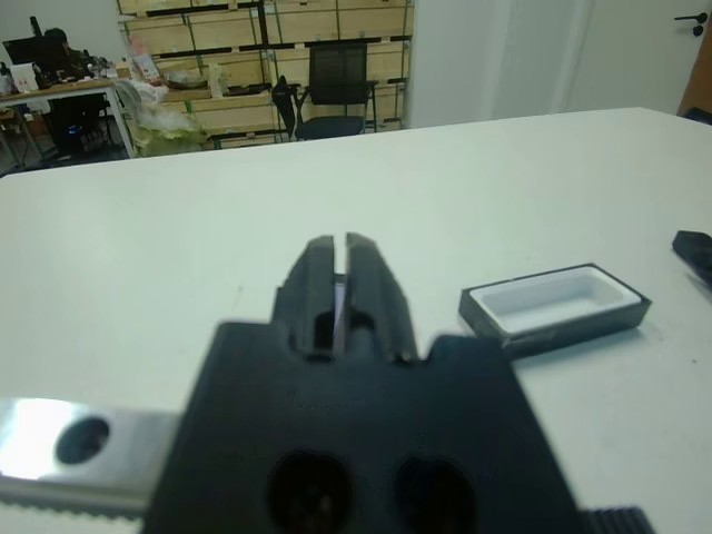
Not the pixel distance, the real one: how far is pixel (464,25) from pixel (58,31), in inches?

Roughly 115 inches in a straight line.

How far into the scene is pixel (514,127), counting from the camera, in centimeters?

Close to 60 centimeters.

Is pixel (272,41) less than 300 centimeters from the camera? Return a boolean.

true

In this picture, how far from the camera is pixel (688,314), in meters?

About 0.21 meters.

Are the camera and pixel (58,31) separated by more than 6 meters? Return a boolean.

false

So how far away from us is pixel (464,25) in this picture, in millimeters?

Approximately 1839 millimeters.

